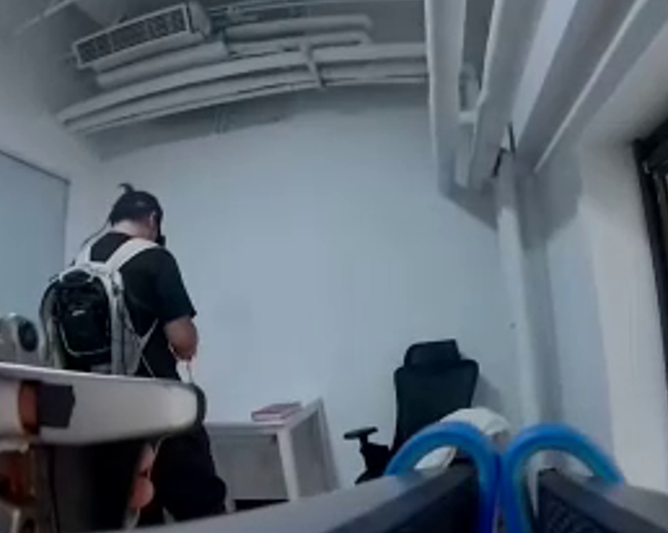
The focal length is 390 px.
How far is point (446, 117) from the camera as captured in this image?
61.58 inches

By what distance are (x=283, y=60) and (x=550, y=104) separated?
165.1cm

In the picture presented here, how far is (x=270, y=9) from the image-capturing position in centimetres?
240.8

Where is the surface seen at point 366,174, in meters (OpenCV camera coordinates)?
(0.194, -0.609, 2.642)

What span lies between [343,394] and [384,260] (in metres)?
0.89

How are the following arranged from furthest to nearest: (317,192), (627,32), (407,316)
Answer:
1. (317,192)
2. (407,316)
3. (627,32)

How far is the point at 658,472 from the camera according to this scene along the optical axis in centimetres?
99.7

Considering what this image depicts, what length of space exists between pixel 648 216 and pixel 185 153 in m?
3.05

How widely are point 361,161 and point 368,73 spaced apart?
571mm

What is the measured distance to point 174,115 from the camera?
3.18 m

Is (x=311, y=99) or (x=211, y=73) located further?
(x=311, y=99)

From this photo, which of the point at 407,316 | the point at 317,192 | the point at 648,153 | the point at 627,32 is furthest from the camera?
the point at 317,192

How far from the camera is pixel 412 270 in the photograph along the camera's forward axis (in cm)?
245.8

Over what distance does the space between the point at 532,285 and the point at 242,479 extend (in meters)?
2.23

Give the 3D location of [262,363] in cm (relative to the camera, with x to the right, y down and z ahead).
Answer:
(-47.5, 61.5, 265.1)

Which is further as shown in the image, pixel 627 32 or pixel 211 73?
pixel 211 73

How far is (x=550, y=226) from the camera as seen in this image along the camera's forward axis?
175.5cm

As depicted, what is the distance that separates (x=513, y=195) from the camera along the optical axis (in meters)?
1.90

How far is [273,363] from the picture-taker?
8.632ft

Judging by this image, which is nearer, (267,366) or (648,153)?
(648,153)

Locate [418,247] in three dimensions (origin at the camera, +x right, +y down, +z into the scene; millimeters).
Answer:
(518, -126, 2470)

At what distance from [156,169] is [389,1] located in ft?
6.70

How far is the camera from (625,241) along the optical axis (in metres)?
1.15
